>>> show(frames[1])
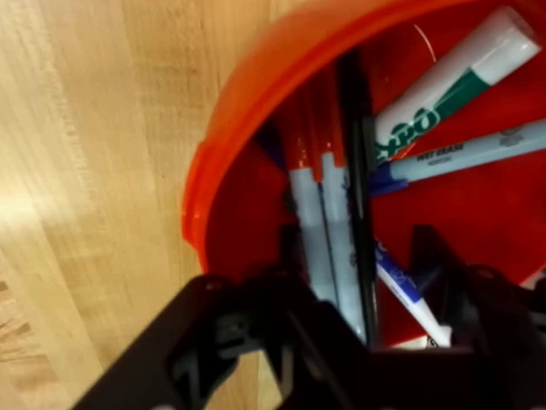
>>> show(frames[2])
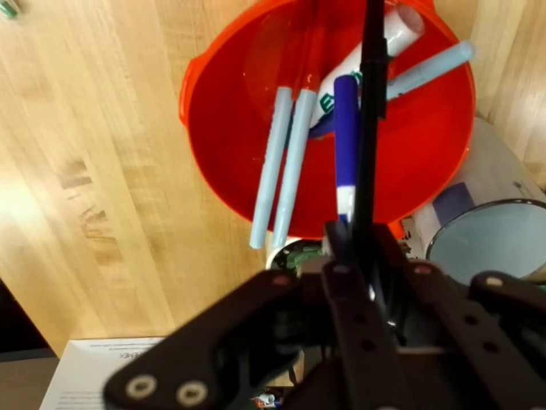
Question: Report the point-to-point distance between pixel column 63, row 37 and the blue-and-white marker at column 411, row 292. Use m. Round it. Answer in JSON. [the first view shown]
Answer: {"result_m": 0.16}

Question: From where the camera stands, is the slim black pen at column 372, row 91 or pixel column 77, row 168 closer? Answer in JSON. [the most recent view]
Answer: {"result": "slim black pen at column 372, row 91"}

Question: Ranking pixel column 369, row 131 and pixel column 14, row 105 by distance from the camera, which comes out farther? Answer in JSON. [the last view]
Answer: {"result": "pixel column 14, row 105"}

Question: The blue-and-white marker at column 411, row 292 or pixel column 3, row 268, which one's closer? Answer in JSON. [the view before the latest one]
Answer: {"result": "blue-and-white marker at column 411, row 292"}

